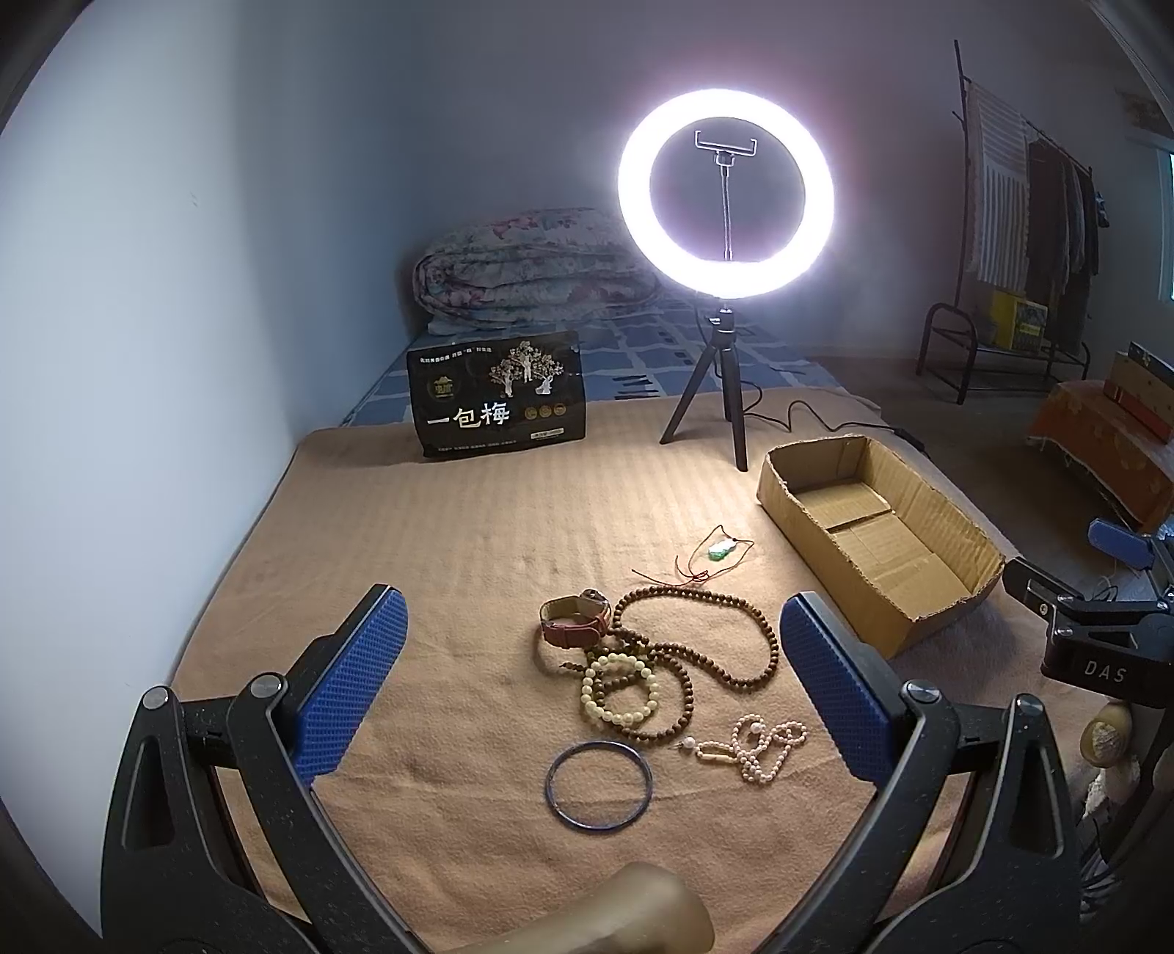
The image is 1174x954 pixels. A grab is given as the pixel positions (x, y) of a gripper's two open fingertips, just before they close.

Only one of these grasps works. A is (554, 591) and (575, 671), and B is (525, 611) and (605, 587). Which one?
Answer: A

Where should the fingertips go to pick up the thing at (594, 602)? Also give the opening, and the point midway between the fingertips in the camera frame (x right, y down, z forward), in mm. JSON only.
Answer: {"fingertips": [[533, 628], [618, 630]], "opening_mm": 71, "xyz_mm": [-11, 137, 354]}

